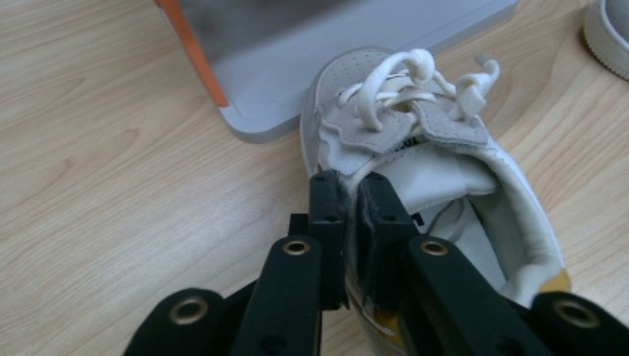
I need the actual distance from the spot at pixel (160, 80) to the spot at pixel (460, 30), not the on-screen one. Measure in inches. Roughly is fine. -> around 8 inches
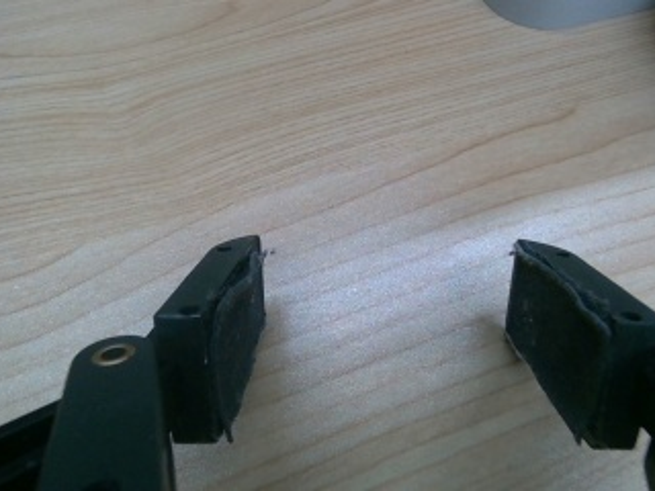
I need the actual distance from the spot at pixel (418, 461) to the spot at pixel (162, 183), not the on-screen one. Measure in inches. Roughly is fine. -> around 4 inches
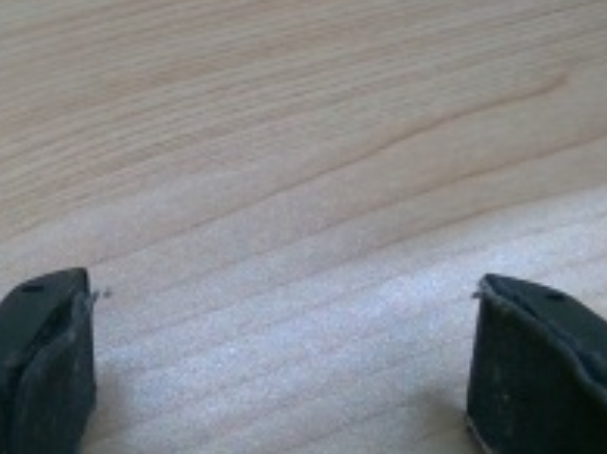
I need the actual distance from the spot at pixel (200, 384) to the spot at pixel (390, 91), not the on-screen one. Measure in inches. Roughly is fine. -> around 3 inches
